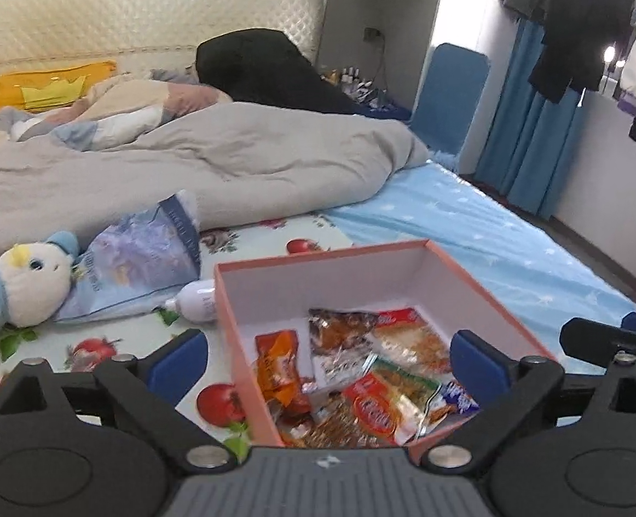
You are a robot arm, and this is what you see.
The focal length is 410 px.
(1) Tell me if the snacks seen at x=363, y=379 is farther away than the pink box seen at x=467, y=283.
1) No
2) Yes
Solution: 1
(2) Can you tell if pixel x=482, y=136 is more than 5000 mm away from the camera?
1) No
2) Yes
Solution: 1
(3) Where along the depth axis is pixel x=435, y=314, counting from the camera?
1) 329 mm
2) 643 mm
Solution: 2
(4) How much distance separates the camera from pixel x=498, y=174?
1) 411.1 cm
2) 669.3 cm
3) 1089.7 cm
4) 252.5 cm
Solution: 4
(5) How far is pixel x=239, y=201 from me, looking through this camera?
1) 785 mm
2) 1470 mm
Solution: 1
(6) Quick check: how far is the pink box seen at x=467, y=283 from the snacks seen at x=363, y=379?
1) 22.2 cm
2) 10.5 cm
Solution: 1
